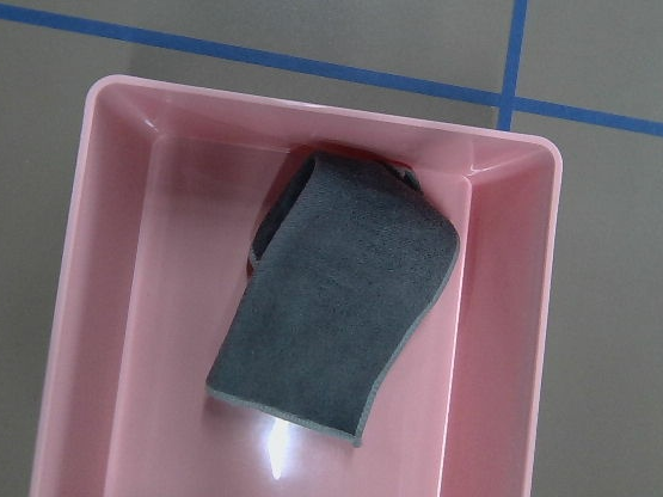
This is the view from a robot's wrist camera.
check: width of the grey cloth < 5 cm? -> Nope.
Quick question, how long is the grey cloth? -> Somewhere around 17.3 cm.
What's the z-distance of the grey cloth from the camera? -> About 34.5 cm from the camera.
